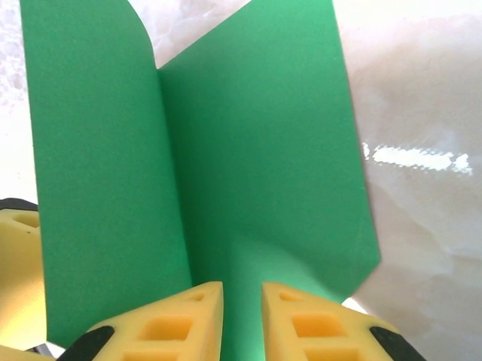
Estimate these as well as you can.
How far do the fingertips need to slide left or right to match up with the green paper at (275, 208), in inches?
Right by 0.5 inches
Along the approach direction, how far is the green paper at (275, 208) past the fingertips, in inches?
1.1 inches
